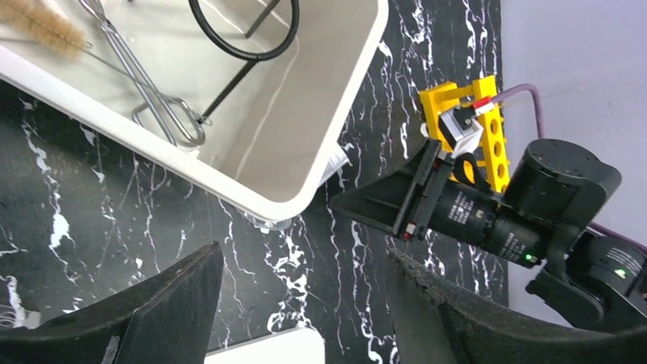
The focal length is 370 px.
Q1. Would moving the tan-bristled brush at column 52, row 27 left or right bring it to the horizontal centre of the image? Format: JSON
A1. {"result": "right"}

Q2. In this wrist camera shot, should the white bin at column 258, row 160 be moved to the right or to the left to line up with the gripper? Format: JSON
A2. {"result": "right"}

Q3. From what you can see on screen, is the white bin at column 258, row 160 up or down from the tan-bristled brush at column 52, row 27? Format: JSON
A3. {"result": "down"}

